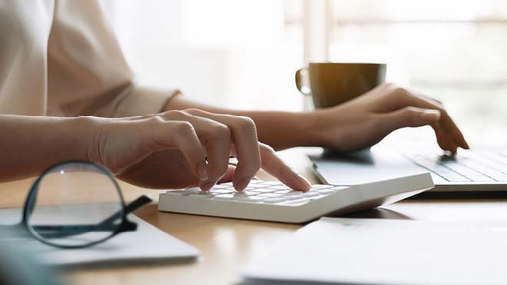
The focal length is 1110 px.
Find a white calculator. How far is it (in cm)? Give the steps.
Pixel: (292, 200)
Opposite edges: (158, 207), (432, 187)
Size in the image = √((432 − 158)² + (207 − 187)²) = 275 px
True size ≈ 17.5 cm
Depth = focal length × true size / size in the image = 1110 × 17.5 / 275 = 70.6 cm
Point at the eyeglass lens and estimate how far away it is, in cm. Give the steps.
Pixel: (76, 205)
Opposite edges: (27, 220), (119, 192)
Size in the image = √((119 − 27)² + (220 − 192)²) = 96 px
True size ≈ 5.3 cm
Depth = focal length × true size / size in the image = 1110 × 5.3 / 96 = 61.3 cm
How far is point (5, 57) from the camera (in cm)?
104.0
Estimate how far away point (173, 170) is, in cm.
81.3
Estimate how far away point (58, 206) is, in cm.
61.7
